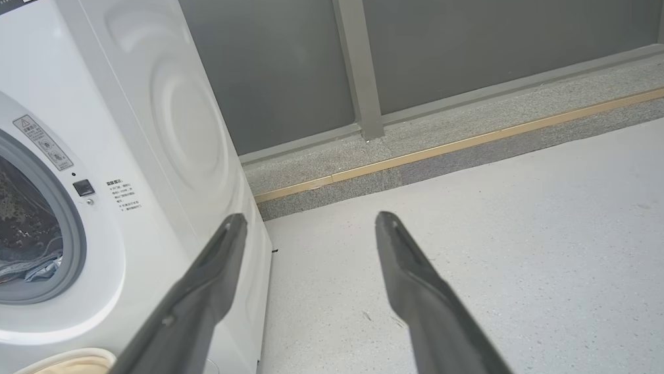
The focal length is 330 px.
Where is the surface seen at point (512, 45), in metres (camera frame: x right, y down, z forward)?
(0.725, -0.567, 1.302)

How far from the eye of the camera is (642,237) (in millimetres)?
733

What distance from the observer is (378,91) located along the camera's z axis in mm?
1322

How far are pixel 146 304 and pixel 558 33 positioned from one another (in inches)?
65.26

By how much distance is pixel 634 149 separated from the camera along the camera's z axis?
40.43 inches

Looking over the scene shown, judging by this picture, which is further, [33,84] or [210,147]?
[210,147]

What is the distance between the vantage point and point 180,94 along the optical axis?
0.590 metres

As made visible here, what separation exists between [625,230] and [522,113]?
0.579 meters

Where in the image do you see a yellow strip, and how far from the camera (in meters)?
(484,136), 1.149 meters

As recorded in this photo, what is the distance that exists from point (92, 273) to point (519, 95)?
1.521 m

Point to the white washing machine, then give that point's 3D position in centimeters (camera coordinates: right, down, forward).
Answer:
[168, 111], at (-28.0, -12.9, 52.8)

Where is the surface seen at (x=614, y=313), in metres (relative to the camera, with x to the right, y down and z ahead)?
(0.513, 0.231, 0.604)

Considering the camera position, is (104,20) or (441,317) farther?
(104,20)

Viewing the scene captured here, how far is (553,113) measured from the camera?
3.777 ft

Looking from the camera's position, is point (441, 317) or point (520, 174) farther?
point (520, 174)

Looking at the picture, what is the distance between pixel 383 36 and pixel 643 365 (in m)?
1.152

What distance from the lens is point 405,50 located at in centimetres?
126.2

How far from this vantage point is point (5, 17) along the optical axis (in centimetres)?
31.9

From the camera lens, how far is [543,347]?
585 millimetres
